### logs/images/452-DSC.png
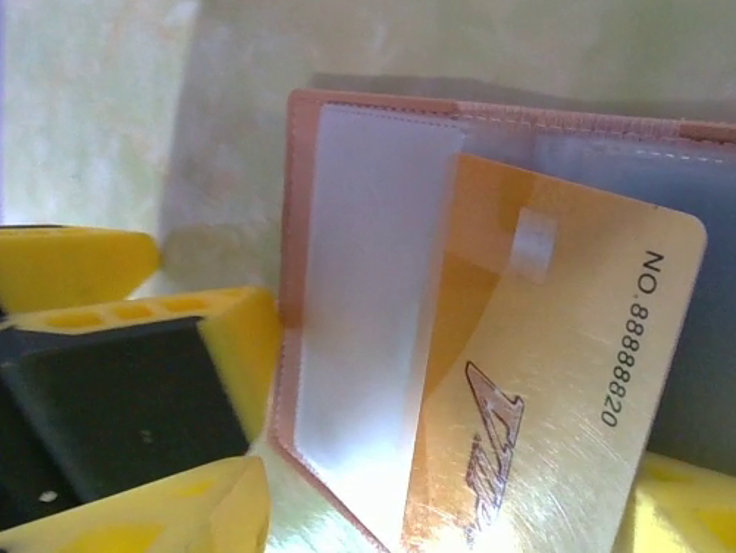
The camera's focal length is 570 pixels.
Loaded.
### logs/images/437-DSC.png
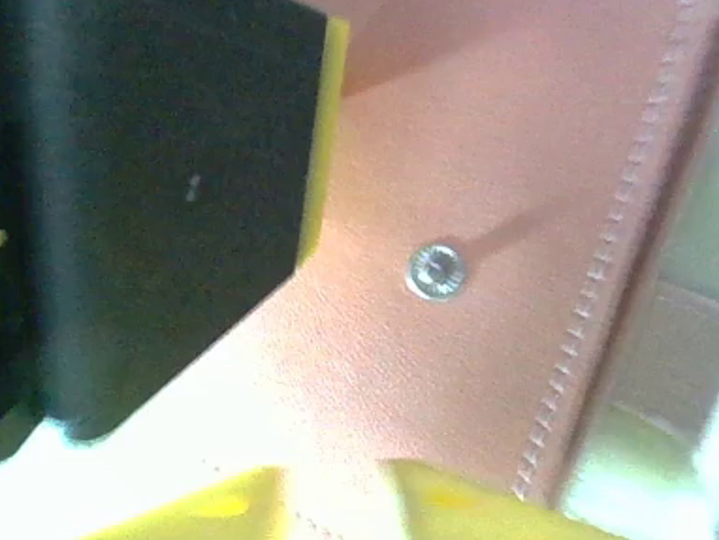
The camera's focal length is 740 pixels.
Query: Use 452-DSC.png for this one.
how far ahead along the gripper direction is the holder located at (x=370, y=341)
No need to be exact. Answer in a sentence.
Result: The holder located at (x=370, y=341) lies ahead of the gripper tips, along the gripper axis, by 3 cm.
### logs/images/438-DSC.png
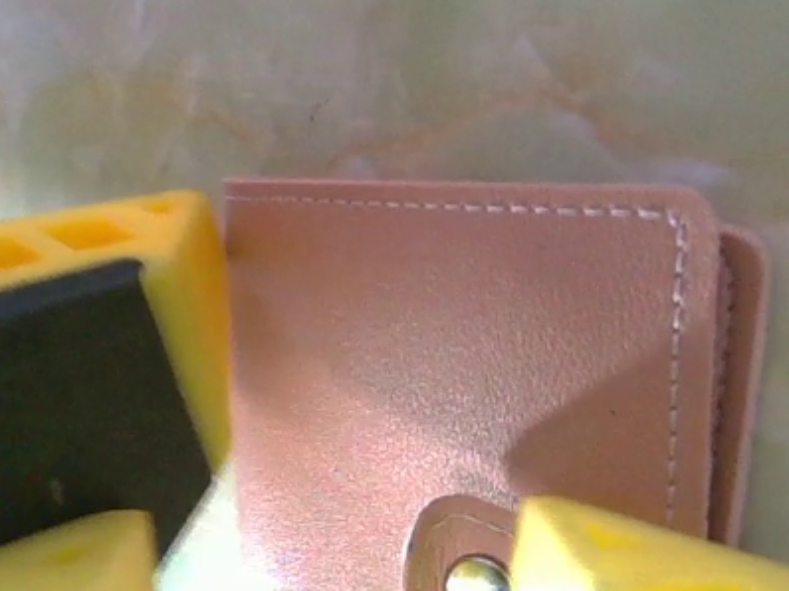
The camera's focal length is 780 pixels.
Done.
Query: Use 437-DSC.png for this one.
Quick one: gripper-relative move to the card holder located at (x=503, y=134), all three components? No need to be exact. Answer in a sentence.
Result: The three-part move needed to put the fingertips on the card holder located at (x=503, y=134) is 3 cm right, 3 cm up and 5 cm forward.
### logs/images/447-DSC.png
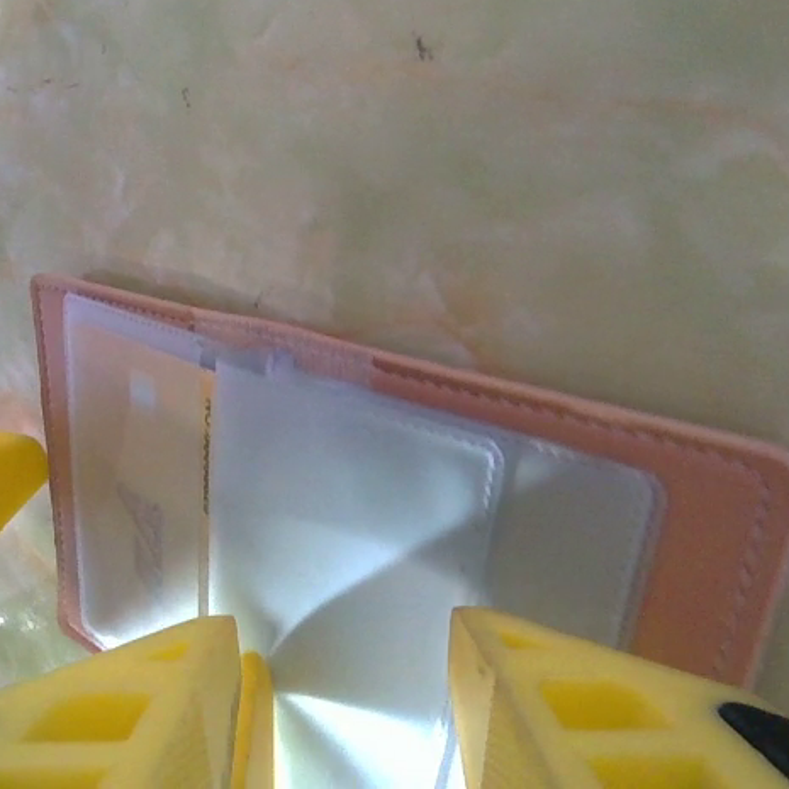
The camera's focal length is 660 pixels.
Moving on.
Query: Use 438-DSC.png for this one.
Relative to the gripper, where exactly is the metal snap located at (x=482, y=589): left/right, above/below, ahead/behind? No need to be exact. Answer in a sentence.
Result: Seen from the gripper's frame, the fingertips reach the metal snap located at (x=482, y=589) by moving 2 cm right, 2 cm down and 1 cm forward.
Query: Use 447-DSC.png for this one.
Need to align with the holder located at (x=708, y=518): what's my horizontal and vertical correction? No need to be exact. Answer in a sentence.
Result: In the wrist camera view, aligning the jaws with the holder located at (x=708, y=518) takes a move of 5 cm right and 2 cm up.
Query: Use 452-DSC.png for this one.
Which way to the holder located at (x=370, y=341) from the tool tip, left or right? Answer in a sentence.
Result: Relative to the gripper, the holder located at (x=370, y=341) is on the left.
